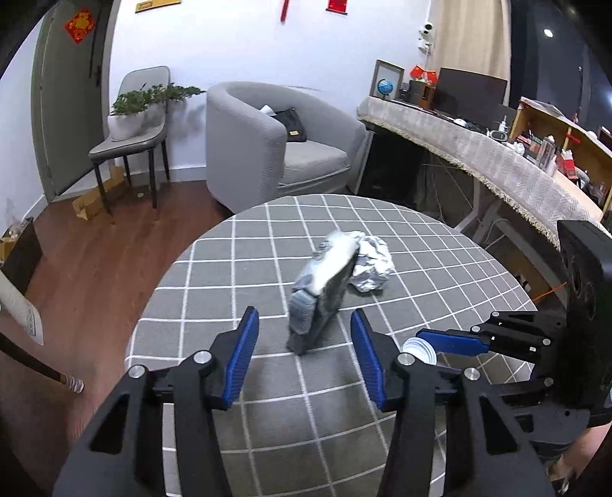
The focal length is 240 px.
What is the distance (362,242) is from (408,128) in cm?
117.5

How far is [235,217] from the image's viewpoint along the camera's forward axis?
0.864 feet

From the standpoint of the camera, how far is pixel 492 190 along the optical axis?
0.65 metres

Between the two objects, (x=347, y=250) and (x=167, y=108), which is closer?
(x=347, y=250)

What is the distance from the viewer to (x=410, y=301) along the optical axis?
0.21m

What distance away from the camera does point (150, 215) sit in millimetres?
1081

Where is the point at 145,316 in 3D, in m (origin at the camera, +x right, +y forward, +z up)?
(-0.125, 0.150, -0.050)

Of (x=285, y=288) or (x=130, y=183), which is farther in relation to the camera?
(x=130, y=183)

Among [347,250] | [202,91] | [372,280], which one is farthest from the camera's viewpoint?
[202,91]

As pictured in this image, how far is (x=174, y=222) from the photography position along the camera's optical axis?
3.493 ft

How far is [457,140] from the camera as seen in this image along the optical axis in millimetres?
760

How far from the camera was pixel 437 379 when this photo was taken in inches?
2.61

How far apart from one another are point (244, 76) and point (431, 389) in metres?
1.56

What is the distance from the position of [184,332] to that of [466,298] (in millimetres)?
284

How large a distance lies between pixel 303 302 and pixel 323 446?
3.68 inches

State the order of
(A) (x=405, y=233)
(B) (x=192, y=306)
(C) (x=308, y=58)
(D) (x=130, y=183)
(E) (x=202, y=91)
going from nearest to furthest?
1. (B) (x=192, y=306)
2. (A) (x=405, y=233)
3. (E) (x=202, y=91)
4. (C) (x=308, y=58)
5. (D) (x=130, y=183)

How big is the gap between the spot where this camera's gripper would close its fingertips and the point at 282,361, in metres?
0.05

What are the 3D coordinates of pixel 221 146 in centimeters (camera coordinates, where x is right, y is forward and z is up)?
(-34.8, 87.3, 44.7)

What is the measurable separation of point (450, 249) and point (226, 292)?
0.30m

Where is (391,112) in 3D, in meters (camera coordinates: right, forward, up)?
(0.510, 1.128, 0.823)

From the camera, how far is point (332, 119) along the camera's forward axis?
112.1cm

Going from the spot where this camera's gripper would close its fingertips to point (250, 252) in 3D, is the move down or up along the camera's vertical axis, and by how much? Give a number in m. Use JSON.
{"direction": "up", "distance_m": 0.036}

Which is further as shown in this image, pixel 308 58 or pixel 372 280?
pixel 308 58

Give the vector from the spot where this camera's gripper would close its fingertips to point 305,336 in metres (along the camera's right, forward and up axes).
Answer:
(0.001, 0.001, -0.013)

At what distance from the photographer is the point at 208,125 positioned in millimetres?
877

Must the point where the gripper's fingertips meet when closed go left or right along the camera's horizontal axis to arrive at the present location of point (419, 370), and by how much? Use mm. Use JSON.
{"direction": "right", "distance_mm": 41}

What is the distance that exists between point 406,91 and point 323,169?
105.0 cm
